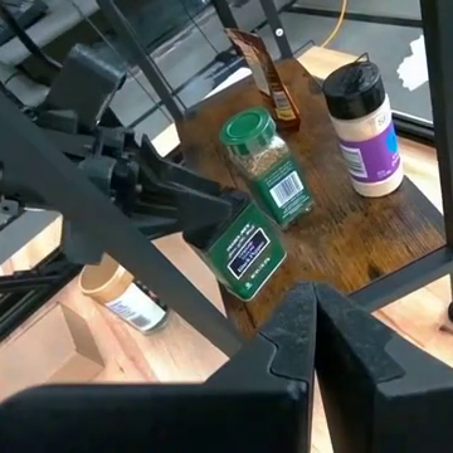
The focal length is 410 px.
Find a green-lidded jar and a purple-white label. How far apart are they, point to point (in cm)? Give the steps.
Green-lidded jar: at (262, 156), depth ≈ 33.4 cm
Purple-white label: at (371, 155), depth ≈ 34.1 cm
Difference across the image ≈ 9.1 cm
Depth difference = 34.1 - 33.4 = 0.7 cm
Distance = sqrt(difference across the image^2 + depth difference^2) = sqrt(9.1^2 + 0.7^2) = 9.1 cm
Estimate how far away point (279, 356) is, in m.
0.07
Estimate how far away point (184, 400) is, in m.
0.03
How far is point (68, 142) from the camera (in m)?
0.26
